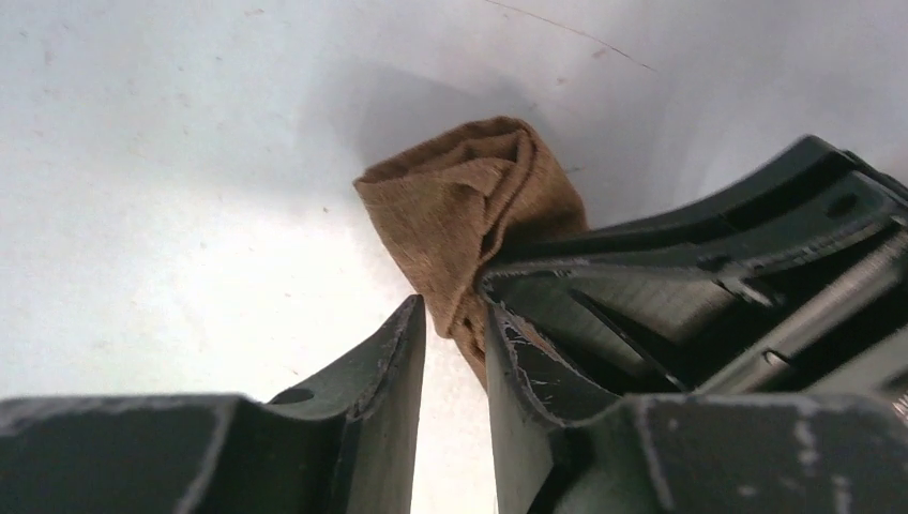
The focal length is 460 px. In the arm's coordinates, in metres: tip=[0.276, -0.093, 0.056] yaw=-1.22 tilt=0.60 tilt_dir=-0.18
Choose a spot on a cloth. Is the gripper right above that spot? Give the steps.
Cloth: at (474, 193)
Where the gripper would land: (432, 287)
Error right in the picture ≈ 0.015 m
Error up in the picture ≈ 0.035 m
Picture right, in the arm's axes = (cos(yaw), sin(yaw)) = (cos(-1.22), sin(-1.22)) = (0.344, -0.939)
Picture up, in the arm's axes = (-sin(yaw), cos(yaw)) = (0.939, 0.344)
Move = error right · picture right + error up · picture up = 0.015 · (0.344, -0.939) + 0.035 · (0.939, 0.344) = (0.038, -0.002) m
New position = tip + move = (0.276, -0.093) + (0.038, -0.002) = (0.314, -0.095) m
Distance to move = √(0.038² + (-0.002)²) = 0.038 m
Lined up (within 0.02 m)? 0.038 ≥ 0.02, so no
